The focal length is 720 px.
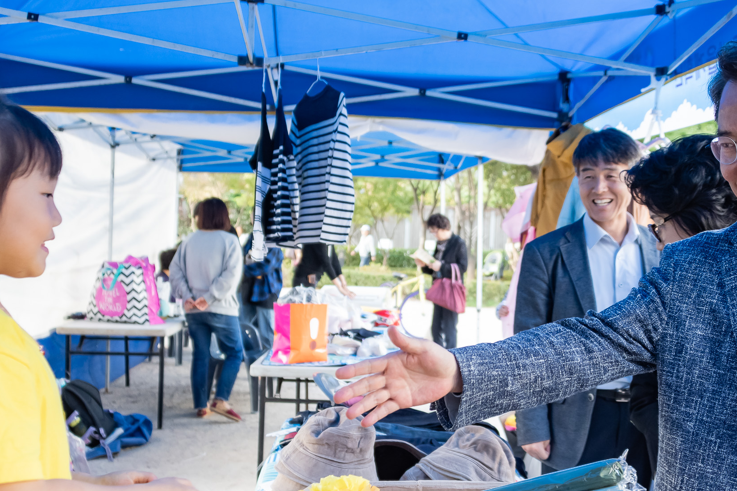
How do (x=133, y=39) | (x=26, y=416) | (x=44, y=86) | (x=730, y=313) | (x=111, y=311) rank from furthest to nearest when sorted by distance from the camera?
(x=111, y=311) > (x=44, y=86) > (x=133, y=39) > (x=730, y=313) > (x=26, y=416)

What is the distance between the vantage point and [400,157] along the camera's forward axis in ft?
41.2

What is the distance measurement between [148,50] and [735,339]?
17.1ft

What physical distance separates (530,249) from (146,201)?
9547 millimetres

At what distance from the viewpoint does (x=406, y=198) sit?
30.6m

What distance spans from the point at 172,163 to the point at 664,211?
11292 millimetres

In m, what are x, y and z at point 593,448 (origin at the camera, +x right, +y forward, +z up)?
(0.91, 2.82, -0.82)

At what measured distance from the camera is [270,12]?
498 cm

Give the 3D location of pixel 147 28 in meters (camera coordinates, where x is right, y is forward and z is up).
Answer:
(-1.54, 5.23, 1.52)

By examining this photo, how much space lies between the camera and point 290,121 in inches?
231

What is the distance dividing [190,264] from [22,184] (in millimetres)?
5598

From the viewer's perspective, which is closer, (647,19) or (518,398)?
(518,398)

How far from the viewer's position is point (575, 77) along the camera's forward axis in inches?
232

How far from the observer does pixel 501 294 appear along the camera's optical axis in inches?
877

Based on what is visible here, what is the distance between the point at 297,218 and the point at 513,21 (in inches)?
77.6

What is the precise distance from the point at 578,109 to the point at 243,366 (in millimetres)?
5507

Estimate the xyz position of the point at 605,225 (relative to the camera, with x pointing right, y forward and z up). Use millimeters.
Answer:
(1036, 3086, 86)

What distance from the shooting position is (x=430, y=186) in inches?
1157

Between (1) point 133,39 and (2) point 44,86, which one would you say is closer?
(1) point 133,39

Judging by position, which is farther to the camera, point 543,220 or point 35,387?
point 543,220

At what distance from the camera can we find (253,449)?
5.87m

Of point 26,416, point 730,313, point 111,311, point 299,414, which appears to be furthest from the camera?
point 111,311

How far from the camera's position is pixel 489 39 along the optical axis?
467cm
